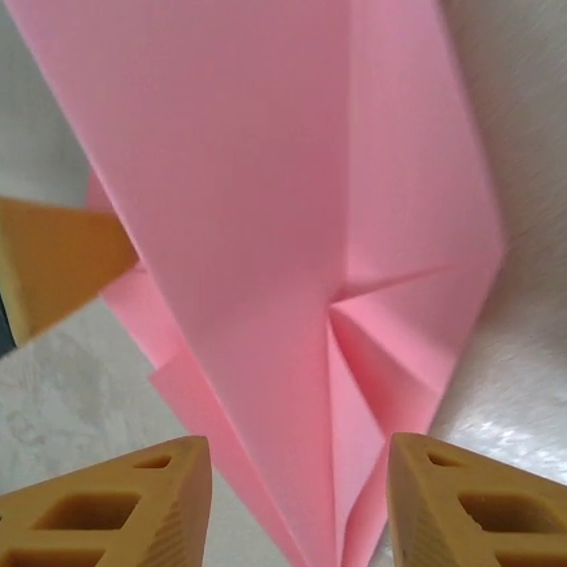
Where does the paper at (x=266, y=108) sit laterally compared with the fingertips? Answer in a sentence.
The lateral move that lines the hand up with the paper at (x=266, y=108) is 0.3 inches left.
Tell me the up/down offset of the paper at (x=266, y=108) relative to the end effector's line of sight in the wrist image. Answer in a sentence.
In the wrist camera image, the vertical offset of the paper at (x=266, y=108) from the gripper's pointing line is 2.0 inches up.
How much more forward travel do the fingers need to be level with the paper at (x=266, y=108)? Answer in a sentence.
Along where the gripper points, the separation between its tips and the paper at (x=266, y=108) is 2.2 inches.
